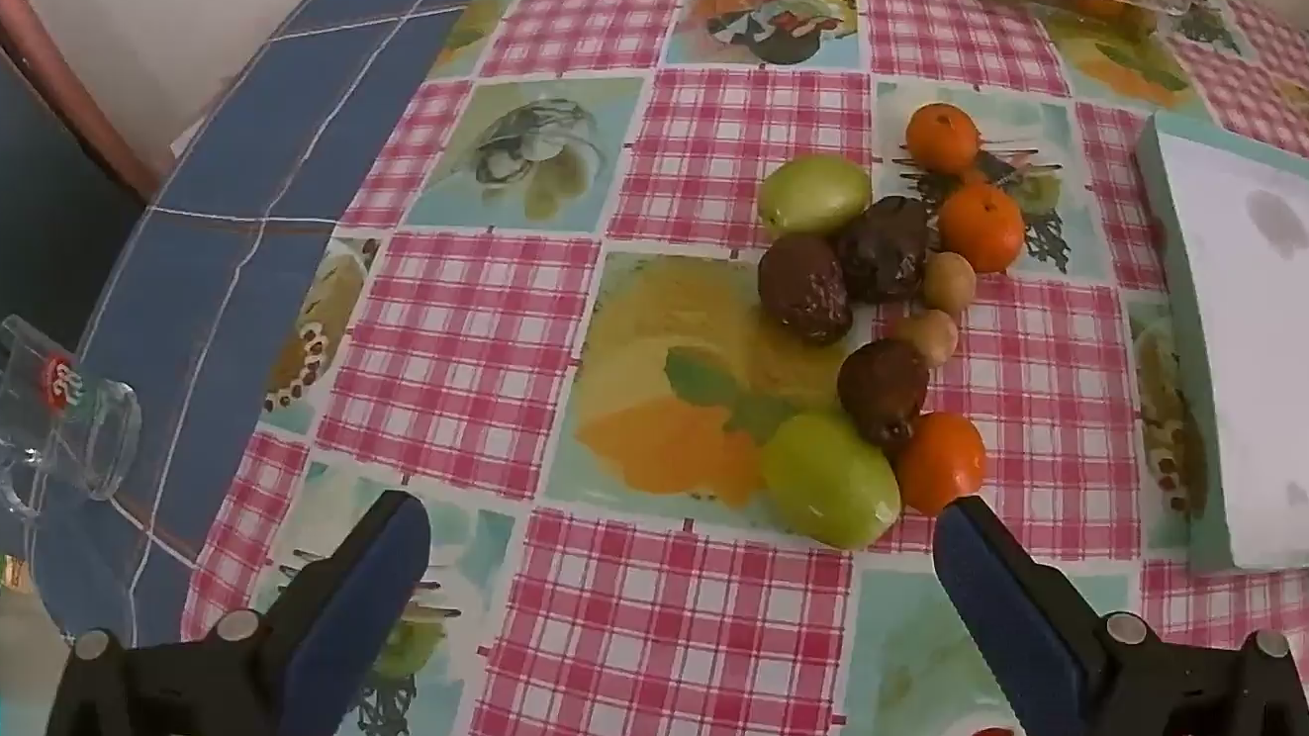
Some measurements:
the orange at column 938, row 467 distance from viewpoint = 7 inches
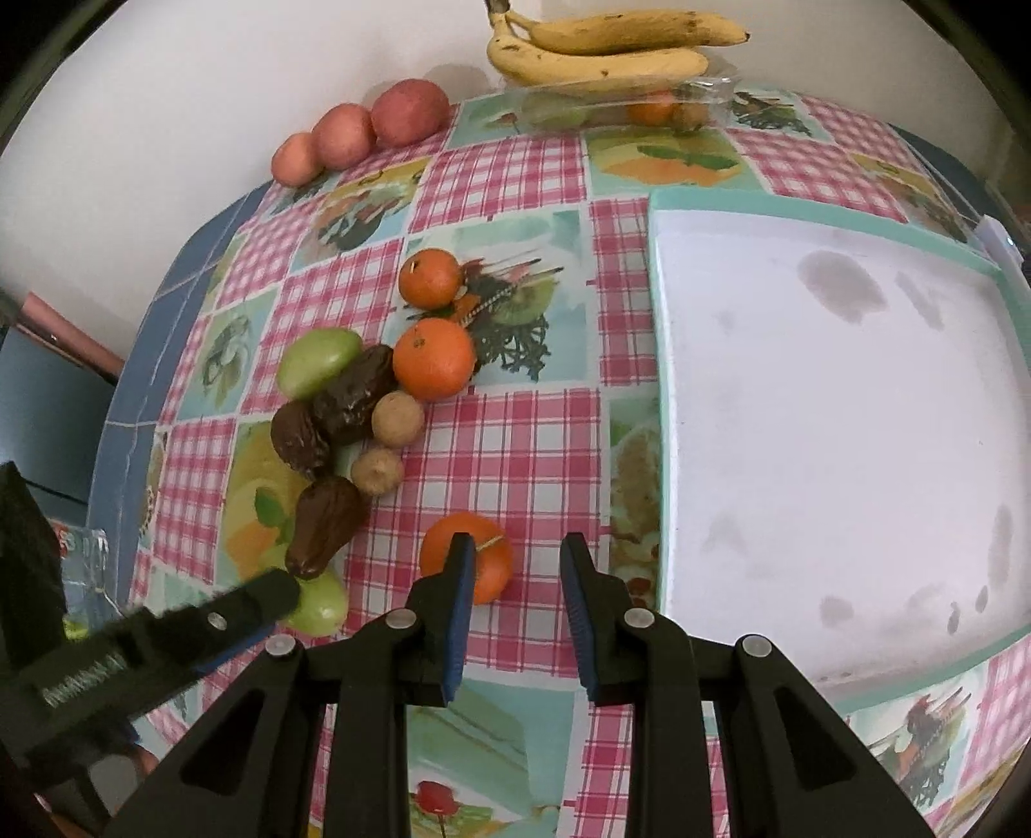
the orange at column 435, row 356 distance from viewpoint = 7 inches
